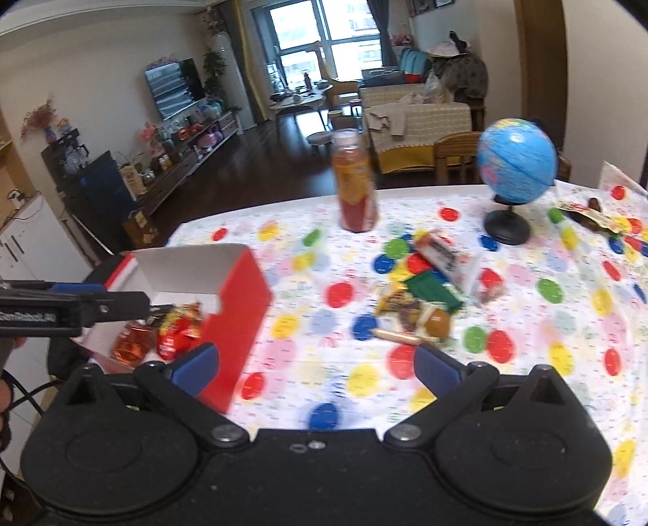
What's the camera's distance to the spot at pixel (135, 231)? 208 cm
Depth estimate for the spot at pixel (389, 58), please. 358 cm
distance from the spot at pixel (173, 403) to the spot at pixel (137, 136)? 342 cm
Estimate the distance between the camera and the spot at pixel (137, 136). 251 cm
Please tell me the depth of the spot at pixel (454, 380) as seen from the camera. 9 cm
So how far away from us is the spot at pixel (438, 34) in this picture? 200 cm
